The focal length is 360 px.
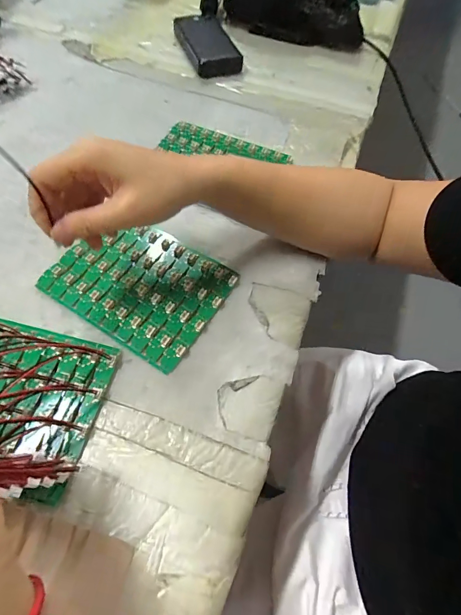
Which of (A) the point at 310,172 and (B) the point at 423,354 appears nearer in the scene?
(A) the point at 310,172

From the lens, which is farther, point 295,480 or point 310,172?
point 295,480

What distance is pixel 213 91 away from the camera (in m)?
0.514

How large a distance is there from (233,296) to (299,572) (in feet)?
1.022

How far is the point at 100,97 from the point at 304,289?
0.405 metres

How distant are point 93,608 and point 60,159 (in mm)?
295

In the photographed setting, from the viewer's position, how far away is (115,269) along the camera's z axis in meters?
0.356

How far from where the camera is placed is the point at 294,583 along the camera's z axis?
1.312 ft

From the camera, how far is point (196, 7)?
2.096ft

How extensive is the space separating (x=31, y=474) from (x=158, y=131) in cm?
43.5

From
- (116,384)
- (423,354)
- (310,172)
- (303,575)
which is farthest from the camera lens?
(423,354)

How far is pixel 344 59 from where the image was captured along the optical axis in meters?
0.578

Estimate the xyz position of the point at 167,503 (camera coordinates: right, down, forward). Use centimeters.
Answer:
(-4.8, 14.6, 27.0)

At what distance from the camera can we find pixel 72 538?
251mm

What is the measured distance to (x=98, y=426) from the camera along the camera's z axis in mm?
290

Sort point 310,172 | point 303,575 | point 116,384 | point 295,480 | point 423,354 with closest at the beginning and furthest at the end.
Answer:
point 116,384
point 310,172
point 303,575
point 295,480
point 423,354

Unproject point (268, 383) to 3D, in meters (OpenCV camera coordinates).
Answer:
(0.032, 0.067, 0.322)

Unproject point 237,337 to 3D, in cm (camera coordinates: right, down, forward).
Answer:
(0.5, 2.8, 34.0)

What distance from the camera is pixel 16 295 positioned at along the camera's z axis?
0.338m

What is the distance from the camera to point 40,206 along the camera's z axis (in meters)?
0.244

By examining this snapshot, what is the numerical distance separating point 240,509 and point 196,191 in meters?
0.245

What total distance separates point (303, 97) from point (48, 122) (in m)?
0.361

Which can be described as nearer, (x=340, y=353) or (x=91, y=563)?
(x=91, y=563)
